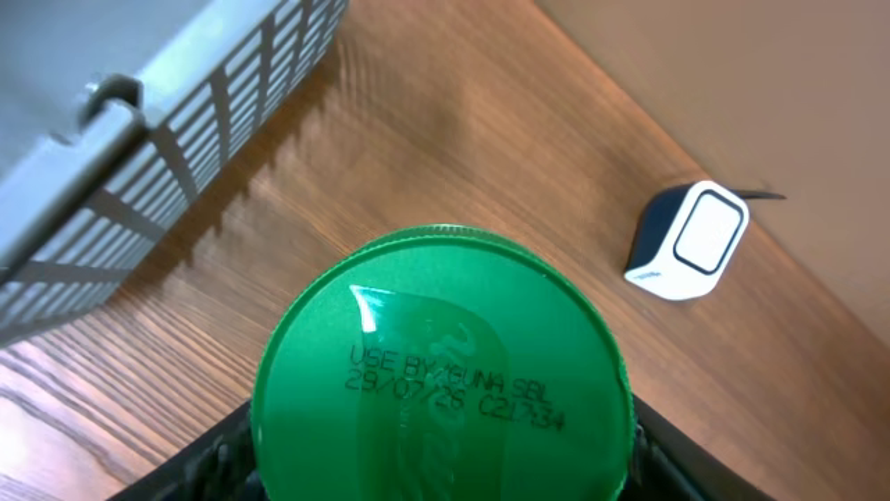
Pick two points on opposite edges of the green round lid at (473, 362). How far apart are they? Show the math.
Real size: about 6.1 cm
Endpoints: (260, 364), (621, 361)
Size in the image = sqrt((621 - 260)^2 + (364 - 361)^2) = 361 px
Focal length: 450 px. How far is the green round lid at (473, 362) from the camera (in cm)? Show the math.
Distance = focal length * real size / size in the image = 450 * 6.1 / 361 = 7.6 cm
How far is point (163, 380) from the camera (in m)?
0.364
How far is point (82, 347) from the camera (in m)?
0.348
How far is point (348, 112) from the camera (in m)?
0.444
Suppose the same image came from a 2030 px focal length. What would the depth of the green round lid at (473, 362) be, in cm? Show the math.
Distance = focal length * real size / size in the image = 2030 * 6.1 / 361 = 34.3 cm
